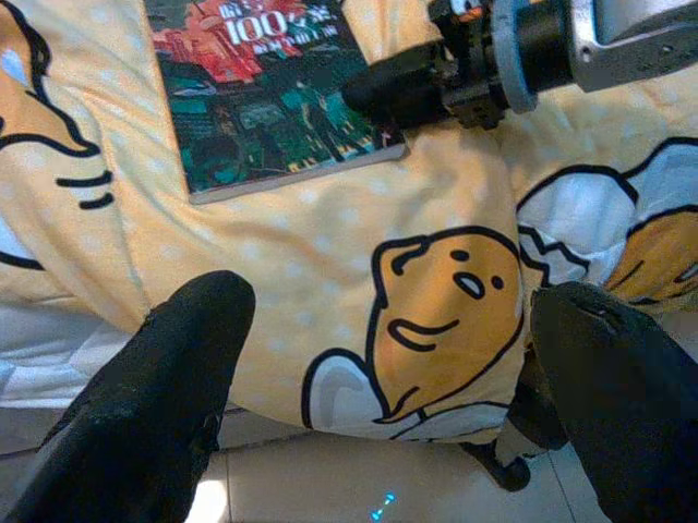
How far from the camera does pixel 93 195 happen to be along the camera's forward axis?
0.833ft

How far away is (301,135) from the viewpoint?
0.295 m

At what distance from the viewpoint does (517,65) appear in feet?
0.771

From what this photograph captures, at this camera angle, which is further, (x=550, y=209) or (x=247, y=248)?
(x=550, y=209)

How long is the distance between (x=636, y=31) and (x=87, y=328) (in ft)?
1.156

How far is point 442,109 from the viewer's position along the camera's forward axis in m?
0.287

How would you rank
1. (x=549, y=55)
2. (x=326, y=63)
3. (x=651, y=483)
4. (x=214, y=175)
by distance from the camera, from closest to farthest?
1. (x=651, y=483)
2. (x=549, y=55)
3. (x=214, y=175)
4. (x=326, y=63)

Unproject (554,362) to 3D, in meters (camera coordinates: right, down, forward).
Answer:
(0.041, 0.020, 0.091)

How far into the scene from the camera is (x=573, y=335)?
8.6 centimetres

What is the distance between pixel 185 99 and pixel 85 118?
62 mm

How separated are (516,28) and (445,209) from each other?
11.1 centimetres

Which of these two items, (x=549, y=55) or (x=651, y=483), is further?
(x=549, y=55)

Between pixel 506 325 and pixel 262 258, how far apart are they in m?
0.182

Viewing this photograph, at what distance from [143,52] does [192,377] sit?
0.318 m

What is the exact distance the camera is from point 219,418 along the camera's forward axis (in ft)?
0.276

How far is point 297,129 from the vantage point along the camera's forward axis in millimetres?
297

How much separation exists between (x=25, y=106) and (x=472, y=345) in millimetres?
325

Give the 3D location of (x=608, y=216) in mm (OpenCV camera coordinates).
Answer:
(183, -34, 322)

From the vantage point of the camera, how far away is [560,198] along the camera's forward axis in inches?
12.33

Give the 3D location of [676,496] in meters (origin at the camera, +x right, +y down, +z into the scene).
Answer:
(0.044, 0.032, 0.061)

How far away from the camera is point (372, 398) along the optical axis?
1.049 feet

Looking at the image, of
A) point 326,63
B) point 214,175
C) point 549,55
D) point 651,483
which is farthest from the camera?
point 326,63

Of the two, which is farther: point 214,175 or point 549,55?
point 214,175
